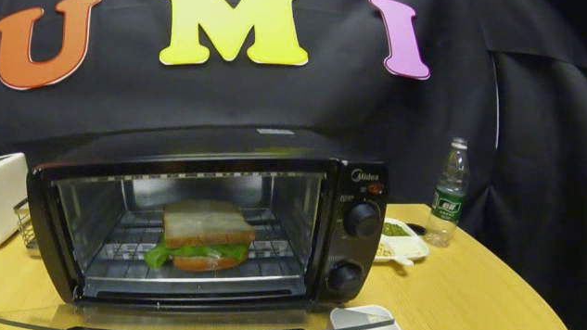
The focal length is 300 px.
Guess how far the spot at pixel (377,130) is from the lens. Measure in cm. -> About 72.7 centimetres.
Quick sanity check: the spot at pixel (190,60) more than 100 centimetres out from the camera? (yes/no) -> No.
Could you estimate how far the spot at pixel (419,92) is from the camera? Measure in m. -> About 0.744 metres.
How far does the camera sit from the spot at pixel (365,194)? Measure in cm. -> About 25.9 centimetres.
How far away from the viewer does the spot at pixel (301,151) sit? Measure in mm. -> About 274 millimetres.
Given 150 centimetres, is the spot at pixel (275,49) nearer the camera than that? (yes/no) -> Yes.
